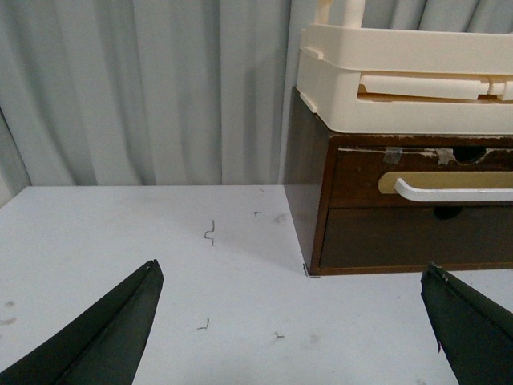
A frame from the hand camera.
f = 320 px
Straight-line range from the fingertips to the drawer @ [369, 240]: 363 millimeters.
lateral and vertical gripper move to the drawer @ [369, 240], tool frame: Right by 145 millimeters, down by 197 millimeters.
